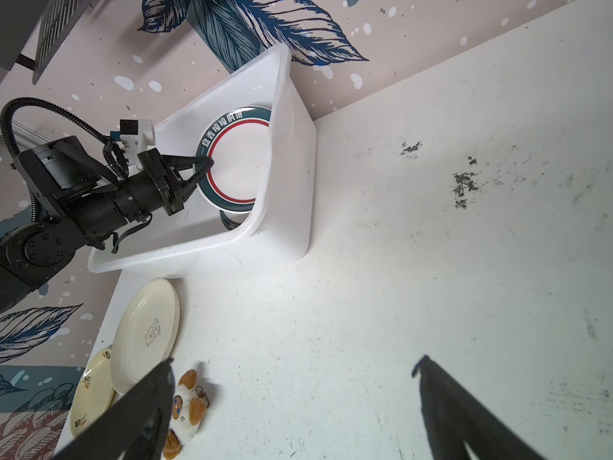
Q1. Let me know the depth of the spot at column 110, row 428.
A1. Roughly 6.3 centimetres

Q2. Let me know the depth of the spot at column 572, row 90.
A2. Roughly 29.5 centimetres

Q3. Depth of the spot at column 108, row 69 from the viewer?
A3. Roughly 47.3 centimetres

